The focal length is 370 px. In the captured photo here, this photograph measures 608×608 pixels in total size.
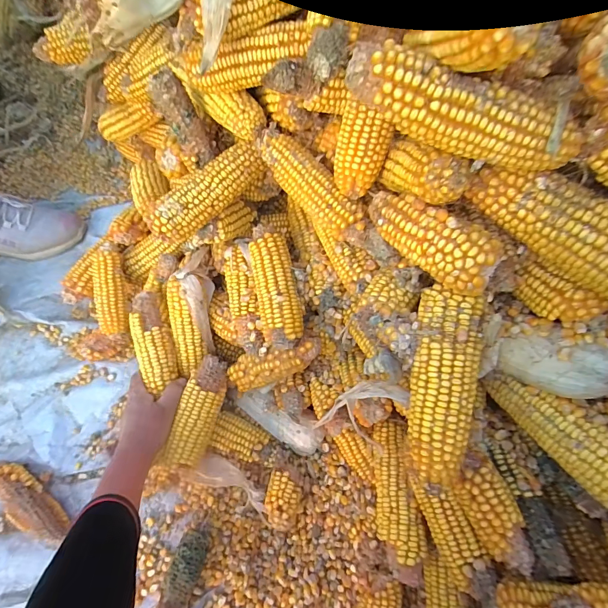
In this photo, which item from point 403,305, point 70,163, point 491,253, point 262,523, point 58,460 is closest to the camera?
point 491,253

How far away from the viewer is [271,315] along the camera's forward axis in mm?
425

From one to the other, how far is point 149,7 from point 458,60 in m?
0.252

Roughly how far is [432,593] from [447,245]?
0.370 m

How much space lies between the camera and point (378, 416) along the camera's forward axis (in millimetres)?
432

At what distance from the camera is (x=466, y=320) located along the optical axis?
30.6 cm

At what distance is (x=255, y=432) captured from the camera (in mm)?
495

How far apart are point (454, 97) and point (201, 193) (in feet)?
0.908

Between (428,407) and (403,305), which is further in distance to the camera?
(403,305)

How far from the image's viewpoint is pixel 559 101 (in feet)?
0.763

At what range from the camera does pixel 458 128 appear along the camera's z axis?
0.776ft

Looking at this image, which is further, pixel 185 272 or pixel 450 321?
pixel 185 272

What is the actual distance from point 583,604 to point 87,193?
92.8 cm

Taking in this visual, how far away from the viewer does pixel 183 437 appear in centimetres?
45.3

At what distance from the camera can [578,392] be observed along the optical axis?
11.84 inches

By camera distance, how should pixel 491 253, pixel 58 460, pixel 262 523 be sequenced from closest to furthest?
pixel 491 253 < pixel 262 523 < pixel 58 460

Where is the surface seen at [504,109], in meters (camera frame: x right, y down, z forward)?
(0.124, -0.120, 0.230)

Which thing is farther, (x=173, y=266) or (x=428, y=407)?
(x=173, y=266)

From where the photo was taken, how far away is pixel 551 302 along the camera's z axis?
0.304 metres

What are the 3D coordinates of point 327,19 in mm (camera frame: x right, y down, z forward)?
(19, -224, 294)

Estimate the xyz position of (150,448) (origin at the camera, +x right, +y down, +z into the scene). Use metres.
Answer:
(-0.177, 0.166, 0.429)

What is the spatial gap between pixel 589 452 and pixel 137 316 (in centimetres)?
50.2

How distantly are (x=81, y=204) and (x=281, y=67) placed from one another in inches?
23.65
